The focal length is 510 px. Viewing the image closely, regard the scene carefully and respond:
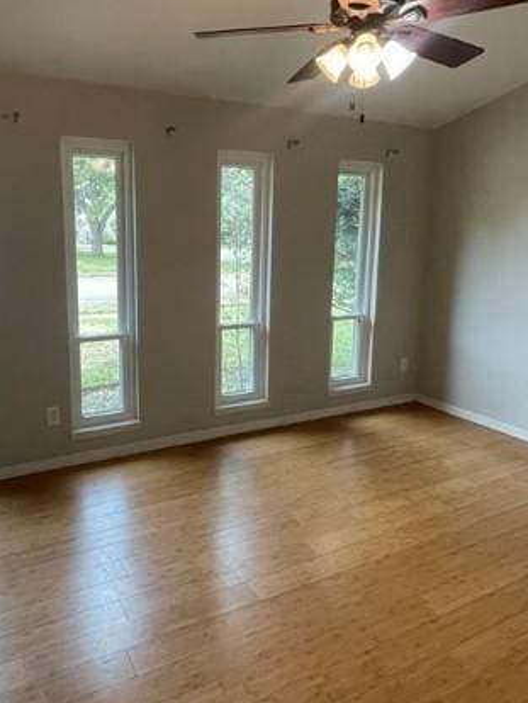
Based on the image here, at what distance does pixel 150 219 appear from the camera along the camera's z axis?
11.3 feet

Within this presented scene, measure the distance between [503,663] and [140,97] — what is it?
3.58 m

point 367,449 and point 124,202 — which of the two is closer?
point 124,202

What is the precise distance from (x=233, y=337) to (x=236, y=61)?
200 cm

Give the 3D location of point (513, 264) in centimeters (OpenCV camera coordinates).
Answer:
(197, -73, 426)

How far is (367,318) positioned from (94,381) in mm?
2566

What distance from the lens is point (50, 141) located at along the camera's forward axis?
9.87 ft

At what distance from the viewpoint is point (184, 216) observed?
3575 mm

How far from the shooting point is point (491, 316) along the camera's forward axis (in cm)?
448

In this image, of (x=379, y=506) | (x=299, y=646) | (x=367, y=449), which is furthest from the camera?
(x=367, y=449)

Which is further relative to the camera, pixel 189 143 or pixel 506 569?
pixel 189 143

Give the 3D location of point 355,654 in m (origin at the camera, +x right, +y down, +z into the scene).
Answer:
(0.34, 1.17, 2.08)

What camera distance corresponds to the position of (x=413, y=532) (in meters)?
2.94

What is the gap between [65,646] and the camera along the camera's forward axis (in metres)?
2.00

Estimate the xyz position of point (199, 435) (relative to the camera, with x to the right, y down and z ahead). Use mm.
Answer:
(-539, 649, 4023)

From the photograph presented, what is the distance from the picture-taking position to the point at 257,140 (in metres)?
3.78

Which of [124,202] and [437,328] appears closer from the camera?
[124,202]

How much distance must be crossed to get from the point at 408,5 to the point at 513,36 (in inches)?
83.7

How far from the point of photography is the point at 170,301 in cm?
366

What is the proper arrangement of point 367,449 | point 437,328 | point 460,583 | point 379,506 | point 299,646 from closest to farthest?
point 299,646, point 460,583, point 379,506, point 367,449, point 437,328

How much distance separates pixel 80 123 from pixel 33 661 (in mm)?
2922

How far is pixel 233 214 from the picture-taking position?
3903mm

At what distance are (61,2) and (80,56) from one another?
18.5 inches
